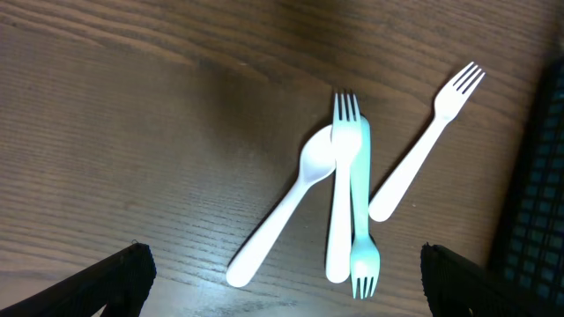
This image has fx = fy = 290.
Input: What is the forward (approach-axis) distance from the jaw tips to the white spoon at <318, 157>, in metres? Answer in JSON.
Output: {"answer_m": 0.144}
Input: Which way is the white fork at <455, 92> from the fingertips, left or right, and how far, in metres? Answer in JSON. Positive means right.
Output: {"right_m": 0.154}
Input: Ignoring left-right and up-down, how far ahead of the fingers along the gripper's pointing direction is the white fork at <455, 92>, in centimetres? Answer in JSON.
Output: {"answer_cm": 18.4}
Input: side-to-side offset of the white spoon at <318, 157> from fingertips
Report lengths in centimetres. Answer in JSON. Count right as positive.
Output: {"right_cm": 2.9}
